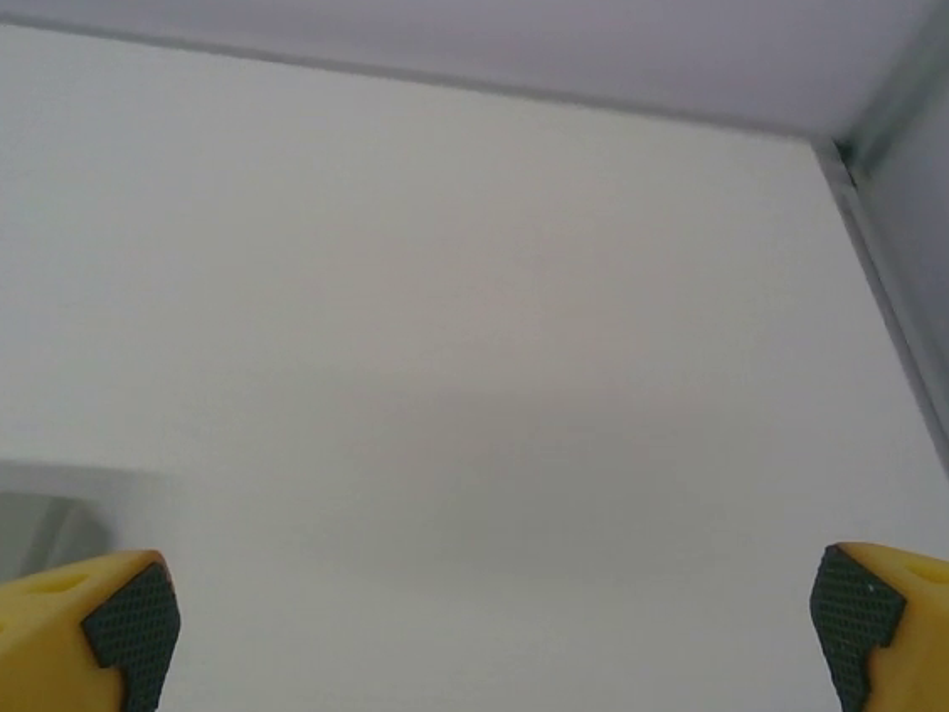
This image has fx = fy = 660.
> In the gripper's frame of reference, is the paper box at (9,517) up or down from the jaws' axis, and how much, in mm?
down by 111 mm
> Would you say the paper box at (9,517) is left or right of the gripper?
left
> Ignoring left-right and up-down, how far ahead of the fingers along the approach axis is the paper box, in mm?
134 mm
